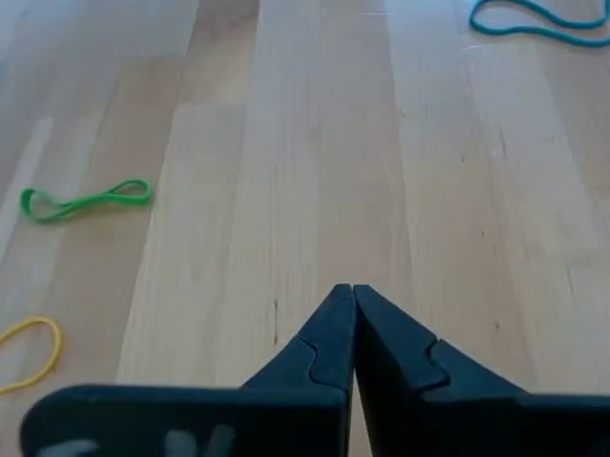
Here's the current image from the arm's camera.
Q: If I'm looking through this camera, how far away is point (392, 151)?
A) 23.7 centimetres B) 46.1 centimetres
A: A
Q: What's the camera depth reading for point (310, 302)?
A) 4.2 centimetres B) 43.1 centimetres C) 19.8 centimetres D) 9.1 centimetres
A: C
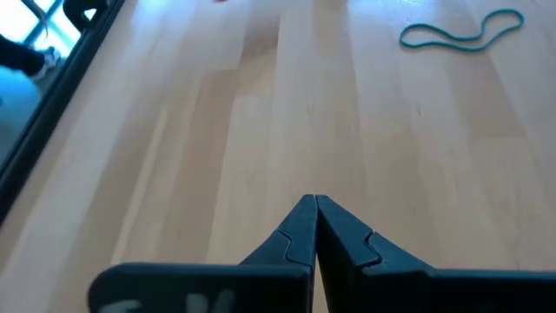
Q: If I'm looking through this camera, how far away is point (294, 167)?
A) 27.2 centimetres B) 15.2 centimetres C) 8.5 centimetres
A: A
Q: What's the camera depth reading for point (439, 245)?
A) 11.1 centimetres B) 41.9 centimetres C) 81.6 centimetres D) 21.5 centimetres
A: D
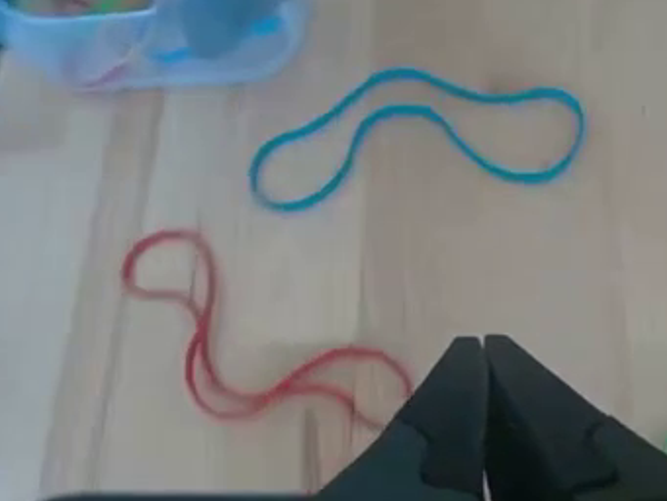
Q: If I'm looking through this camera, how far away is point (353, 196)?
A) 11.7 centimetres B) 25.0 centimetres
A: B
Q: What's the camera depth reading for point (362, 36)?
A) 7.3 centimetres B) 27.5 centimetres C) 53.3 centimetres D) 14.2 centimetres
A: B
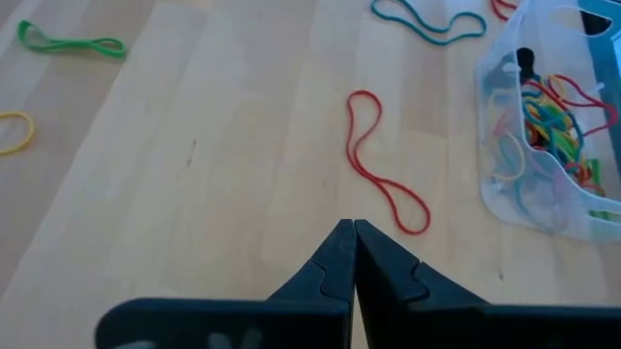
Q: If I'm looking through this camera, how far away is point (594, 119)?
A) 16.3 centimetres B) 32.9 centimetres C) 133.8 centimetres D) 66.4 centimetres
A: B
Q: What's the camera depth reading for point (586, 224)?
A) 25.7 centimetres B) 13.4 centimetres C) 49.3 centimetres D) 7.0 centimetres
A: A
